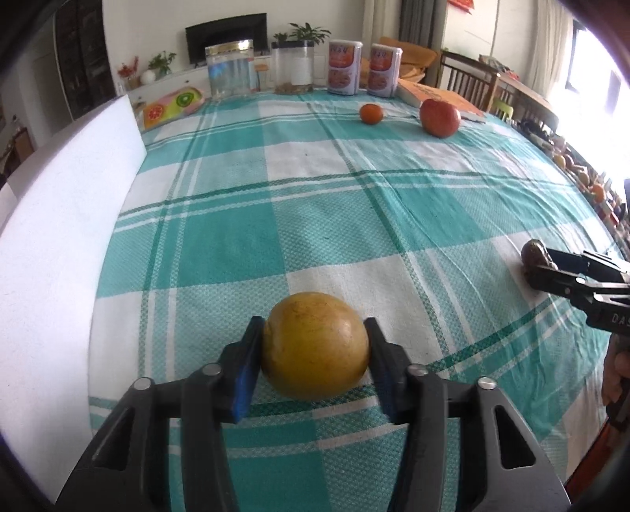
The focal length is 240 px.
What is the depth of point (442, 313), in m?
0.133
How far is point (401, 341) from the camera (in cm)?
12.4
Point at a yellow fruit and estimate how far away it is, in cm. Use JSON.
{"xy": [315, 345], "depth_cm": 8.6}
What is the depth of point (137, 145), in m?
0.229
